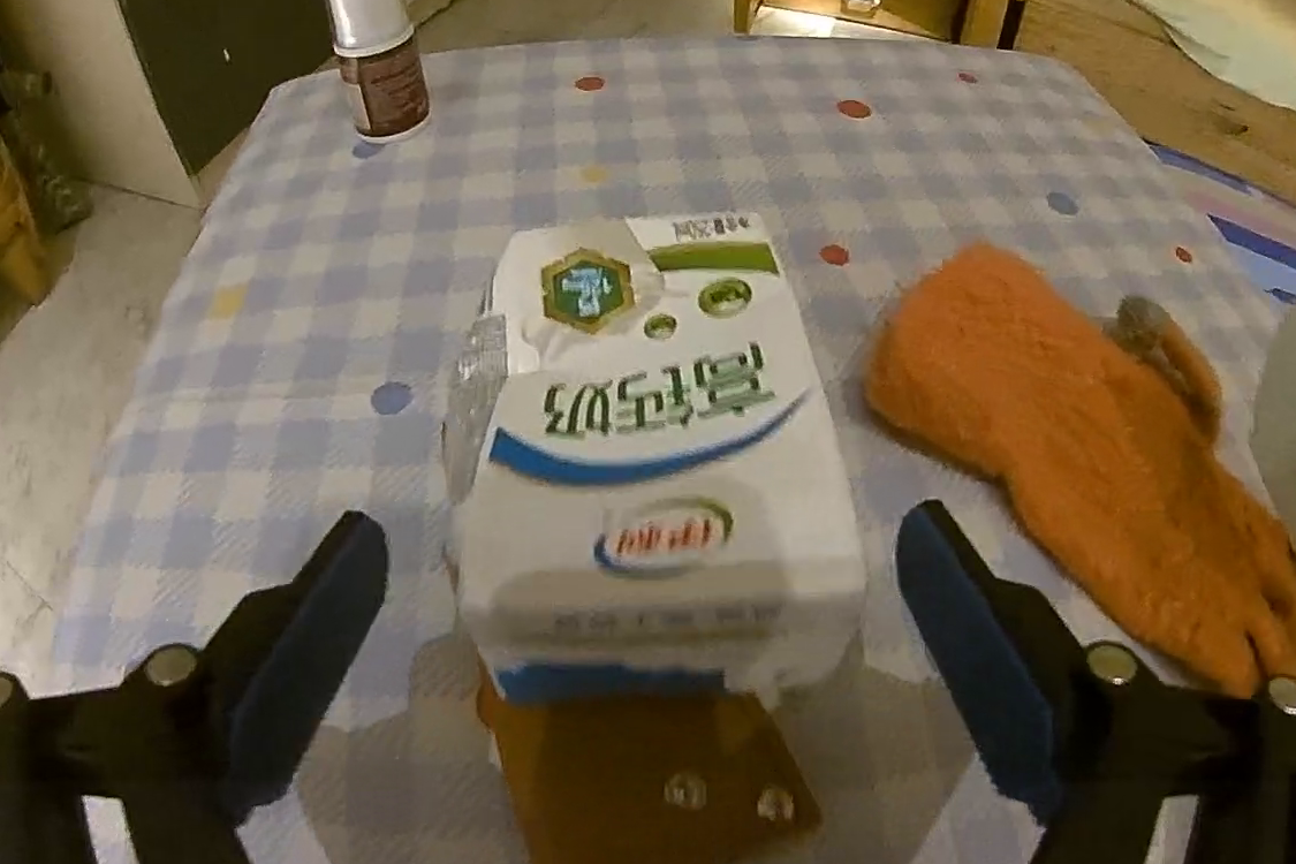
(1) which way does the pump bottle need to move to get to the brown spill? left or right?
Solution: right
(2) Find the orange knitted mitten in the image. Is the milk carton @ (x=654, y=445) to the right or left of it?
Solution: left
(3) Is the measured width of the milk carton @ (x=654, y=445) above 17 cm? Return a boolean.
Solution: False
(4) To head to the milk carton @ (x=654, y=445), should the pump bottle move down or up in the image?
Solution: down
(5) The brown spill is the goal: which vertical direction on screen gets the pump bottle there?
Solution: down
(6) which direction in depth does the brown spill travel to get to the pump bottle: farther from the camera or closer to it?
Solution: farther
